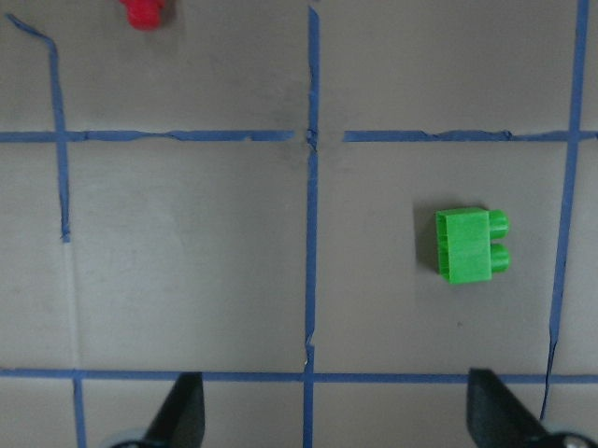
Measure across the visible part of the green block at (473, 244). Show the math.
Physical size ≈ 6.7 cm
Endpoints: (471, 208), (476, 281)
Size in the image = sqrt((476 - 471)^2 + (281 - 208)^2) = 73 px
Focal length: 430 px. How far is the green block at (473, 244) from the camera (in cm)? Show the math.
Distance = focal length * physical size / size in the image = 430 * 6.7 / 73 = 39.5 cm
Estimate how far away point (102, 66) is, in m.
0.383
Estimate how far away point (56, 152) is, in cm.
40.3
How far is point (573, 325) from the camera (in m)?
0.426
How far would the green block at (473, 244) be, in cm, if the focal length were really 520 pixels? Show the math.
Distance = focal length * physical size / size in the image = 520 * 6.7 / 73 = 47.7 cm
